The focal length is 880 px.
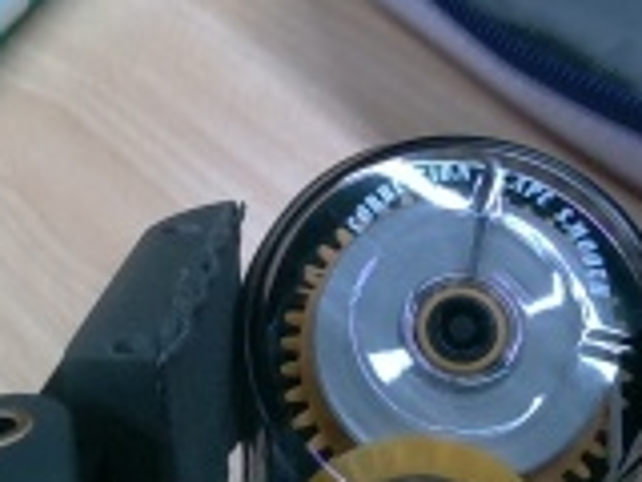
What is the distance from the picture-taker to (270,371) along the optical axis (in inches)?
3.58

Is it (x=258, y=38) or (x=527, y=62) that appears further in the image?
(x=258, y=38)

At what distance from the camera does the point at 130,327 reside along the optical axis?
0.075 metres

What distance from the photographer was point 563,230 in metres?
0.091

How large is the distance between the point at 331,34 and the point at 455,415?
14.6 centimetres

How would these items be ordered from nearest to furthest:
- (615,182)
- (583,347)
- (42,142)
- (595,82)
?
(583,347)
(595,82)
(615,182)
(42,142)

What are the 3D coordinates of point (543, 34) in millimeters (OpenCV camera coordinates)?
(48, -45, 185)

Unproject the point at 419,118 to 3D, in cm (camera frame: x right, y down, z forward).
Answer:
(2.2, -2.8, 19.5)

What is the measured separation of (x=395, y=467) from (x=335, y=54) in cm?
14.6

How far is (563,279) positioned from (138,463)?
0.150 ft

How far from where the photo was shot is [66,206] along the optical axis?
19.0 centimetres

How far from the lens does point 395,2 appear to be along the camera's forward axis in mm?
180

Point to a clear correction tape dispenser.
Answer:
(443, 439)

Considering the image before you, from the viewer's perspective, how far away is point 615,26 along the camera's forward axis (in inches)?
7.52

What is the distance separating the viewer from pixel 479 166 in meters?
0.093

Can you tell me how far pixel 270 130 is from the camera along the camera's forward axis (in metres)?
0.197

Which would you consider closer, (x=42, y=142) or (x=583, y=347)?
(x=583, y=347)
